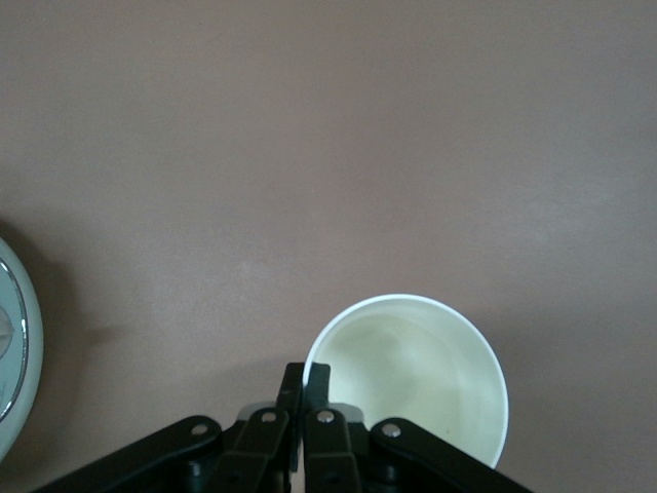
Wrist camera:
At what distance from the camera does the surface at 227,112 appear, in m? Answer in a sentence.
The surface at 227,112 is at a depth of 0.340 metres.
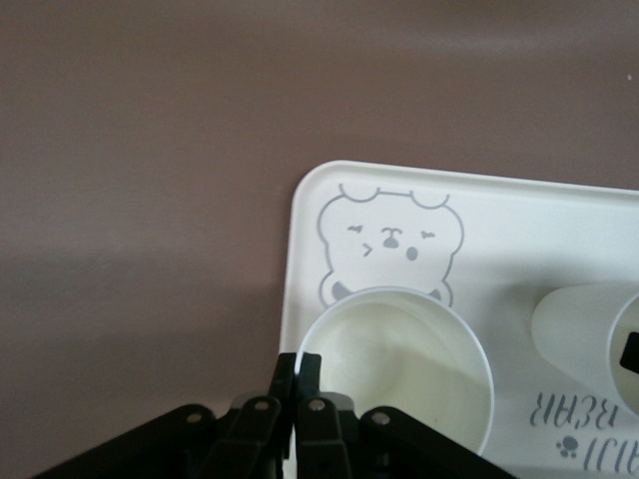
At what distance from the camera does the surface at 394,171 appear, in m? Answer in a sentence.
The surface at 394,171 is at a depth of 0.268 metres.
